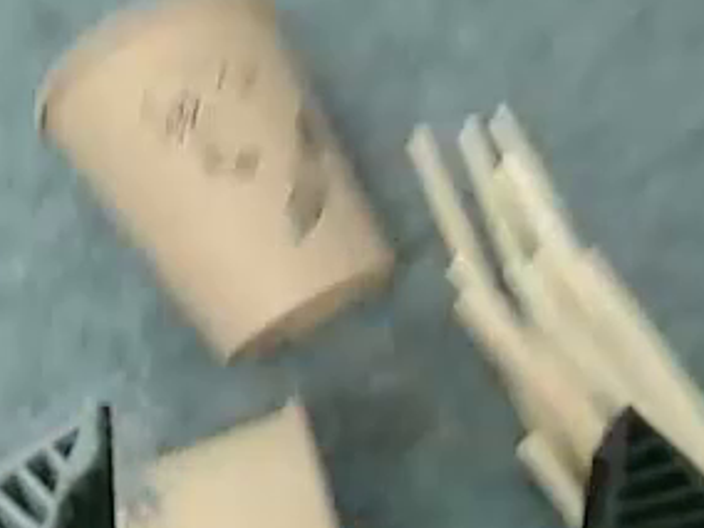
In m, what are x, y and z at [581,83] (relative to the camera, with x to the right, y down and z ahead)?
(0.070, -0.056, 0.360)

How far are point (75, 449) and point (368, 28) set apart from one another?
0.259m

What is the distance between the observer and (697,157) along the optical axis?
0.359 m

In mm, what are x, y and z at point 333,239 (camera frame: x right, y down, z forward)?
(-5, -6, 279)

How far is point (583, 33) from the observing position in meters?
0.365

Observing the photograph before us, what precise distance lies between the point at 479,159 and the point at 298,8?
0.074 meters

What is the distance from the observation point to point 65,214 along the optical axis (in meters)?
0.321

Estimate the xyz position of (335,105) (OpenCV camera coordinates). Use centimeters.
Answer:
(-0.5, -4.9, 34.7)

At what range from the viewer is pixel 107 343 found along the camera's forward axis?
31.4 centimetres

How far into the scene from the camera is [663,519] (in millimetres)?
111

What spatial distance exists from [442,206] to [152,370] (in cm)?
9.8

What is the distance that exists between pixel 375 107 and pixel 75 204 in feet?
0.316

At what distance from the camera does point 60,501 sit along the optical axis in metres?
0.108

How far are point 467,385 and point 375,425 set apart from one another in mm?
29

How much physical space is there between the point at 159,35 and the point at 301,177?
48 millimetres

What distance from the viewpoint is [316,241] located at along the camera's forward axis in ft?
0.904

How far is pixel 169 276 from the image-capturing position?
284 mm

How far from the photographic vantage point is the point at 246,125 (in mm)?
271
